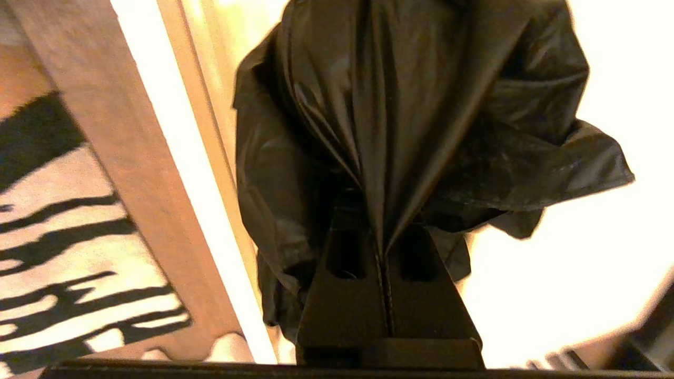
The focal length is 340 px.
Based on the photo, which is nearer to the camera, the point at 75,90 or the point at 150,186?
the point at 75,90

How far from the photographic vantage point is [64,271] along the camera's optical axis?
64.0 centimetres

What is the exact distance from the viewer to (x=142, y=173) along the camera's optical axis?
0.596 m

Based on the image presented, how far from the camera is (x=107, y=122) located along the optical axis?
53.9cm

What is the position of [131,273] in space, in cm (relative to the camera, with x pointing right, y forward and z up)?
(-42.6, 68.7, -16.9)

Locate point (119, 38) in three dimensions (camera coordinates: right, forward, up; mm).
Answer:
(-321, 488, 223)

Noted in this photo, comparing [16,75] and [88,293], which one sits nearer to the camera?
[16,75]

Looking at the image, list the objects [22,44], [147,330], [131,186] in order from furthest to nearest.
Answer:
[147,330]
[131,186]
[22,44]

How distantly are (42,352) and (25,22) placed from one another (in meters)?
0.665

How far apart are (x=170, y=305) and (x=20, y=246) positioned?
29.4 centimetres

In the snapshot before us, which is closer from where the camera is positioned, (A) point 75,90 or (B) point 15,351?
(A) point 75,90

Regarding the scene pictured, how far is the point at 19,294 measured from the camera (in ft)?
2.085

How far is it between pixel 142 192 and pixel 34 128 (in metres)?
0.178

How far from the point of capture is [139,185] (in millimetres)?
605

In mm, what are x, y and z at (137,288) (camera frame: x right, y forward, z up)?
(-427, 708, -205)

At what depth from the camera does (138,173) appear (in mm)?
594

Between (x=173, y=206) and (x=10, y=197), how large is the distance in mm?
243

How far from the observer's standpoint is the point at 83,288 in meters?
0.670

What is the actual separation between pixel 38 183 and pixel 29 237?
0.114 m

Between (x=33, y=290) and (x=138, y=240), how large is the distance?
0.215m

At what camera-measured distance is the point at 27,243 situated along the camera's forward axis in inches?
23.38

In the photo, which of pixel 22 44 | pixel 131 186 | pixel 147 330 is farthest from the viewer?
pixel 147 330

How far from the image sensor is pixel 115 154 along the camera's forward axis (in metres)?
0.566
